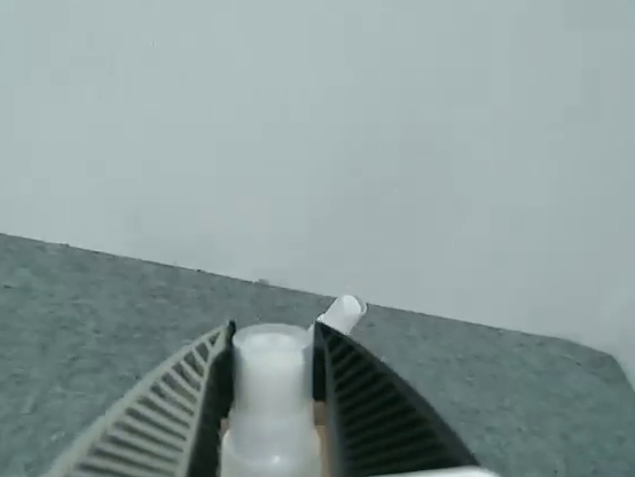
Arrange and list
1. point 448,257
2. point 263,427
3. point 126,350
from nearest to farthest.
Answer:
1. point 263,427
2. point 126,350
3. point 448,257

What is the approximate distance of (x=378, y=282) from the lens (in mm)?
542

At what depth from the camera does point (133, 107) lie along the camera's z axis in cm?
40.5

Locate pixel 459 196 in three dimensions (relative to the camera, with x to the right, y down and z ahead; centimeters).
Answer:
(13.4, -4.0, 49.6)

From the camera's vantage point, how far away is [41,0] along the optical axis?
0.35 meters

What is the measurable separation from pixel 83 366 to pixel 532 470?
346 millimetres

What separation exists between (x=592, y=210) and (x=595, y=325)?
6.72 inches

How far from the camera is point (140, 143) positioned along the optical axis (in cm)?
42.2

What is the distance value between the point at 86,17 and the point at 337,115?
0.648 ft

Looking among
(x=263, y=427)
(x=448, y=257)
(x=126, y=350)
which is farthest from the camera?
(x=448, y=257)

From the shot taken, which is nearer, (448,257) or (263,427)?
(263,427)

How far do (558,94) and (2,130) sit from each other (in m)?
0.45

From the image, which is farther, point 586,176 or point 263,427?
point 586,176

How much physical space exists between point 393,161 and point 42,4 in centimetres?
29.3

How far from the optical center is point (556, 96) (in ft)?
1.46

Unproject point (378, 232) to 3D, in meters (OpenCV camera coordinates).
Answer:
(0.060, -0.006, 0.507)

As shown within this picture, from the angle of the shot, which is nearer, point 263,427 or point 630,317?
point 263,427

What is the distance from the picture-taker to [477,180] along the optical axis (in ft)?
1.60

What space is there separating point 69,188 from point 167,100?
0.382 ft

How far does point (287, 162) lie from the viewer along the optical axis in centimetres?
45.1

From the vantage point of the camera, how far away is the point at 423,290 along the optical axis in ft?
1.83

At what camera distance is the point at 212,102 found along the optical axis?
413 mm

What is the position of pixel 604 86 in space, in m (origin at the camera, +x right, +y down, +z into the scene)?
(0.240, -0.127, 0.444)
